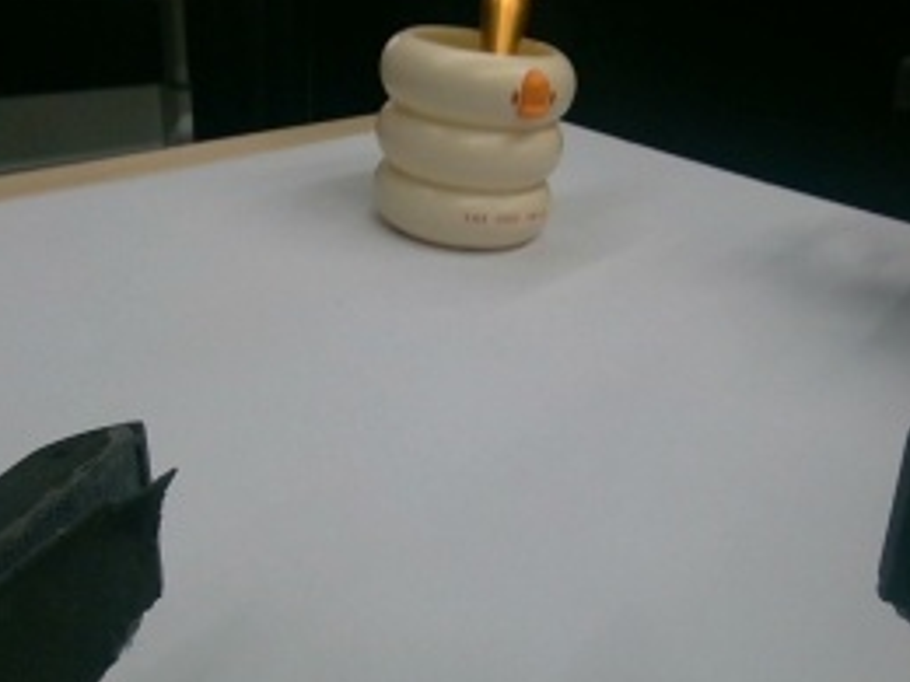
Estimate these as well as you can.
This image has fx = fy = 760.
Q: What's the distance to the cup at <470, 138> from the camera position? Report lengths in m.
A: Roughly 0.376 m.
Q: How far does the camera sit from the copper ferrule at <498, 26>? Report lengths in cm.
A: Roughly 39.5 cm.
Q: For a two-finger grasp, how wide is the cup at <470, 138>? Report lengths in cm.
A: Roughly 9.5 cm.
